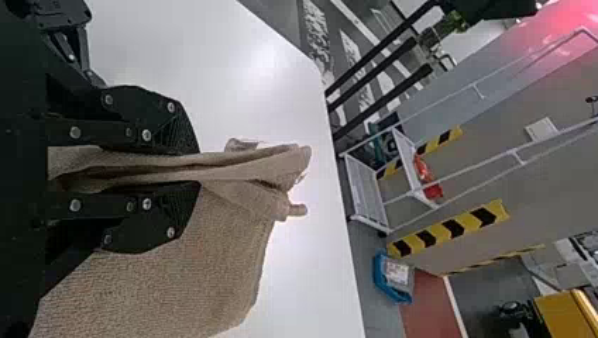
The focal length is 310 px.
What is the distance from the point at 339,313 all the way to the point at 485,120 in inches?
81.53

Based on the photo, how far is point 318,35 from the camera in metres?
3.496

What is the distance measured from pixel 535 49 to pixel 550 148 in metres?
0.908

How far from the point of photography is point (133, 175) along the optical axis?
18.3 centimetres

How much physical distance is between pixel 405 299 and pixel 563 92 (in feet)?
5.064

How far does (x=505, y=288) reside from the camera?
3.945m

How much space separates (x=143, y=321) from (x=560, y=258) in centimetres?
706.0

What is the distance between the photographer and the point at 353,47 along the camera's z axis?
170.52 inches

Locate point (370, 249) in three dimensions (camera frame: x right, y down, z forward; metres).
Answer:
(0.456, 0.565, 2.096)

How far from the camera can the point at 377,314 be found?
181.3cm

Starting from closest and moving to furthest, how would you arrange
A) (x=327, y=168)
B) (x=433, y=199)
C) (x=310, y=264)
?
(x=310, y=264), (x=327, y=168), (x=433, y=199)

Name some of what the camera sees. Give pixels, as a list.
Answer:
- towel (162, 282)

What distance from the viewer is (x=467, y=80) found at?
2.309 metres

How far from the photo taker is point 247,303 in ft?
0.961

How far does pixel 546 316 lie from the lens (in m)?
3.011

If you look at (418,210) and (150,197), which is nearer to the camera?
(150,197)

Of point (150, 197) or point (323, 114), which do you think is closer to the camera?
point (150, 197)

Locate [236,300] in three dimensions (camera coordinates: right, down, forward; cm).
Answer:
(-6.3, 12.4, 28.4)
